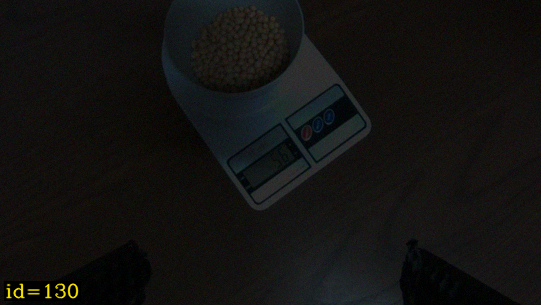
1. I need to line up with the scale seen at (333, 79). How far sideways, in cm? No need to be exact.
6 centimeters to the right
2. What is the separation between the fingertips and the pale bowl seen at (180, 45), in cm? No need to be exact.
23 centimeters
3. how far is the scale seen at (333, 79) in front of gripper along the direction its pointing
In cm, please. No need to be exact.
24 centimeters
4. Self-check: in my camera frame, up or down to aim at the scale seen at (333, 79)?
Up
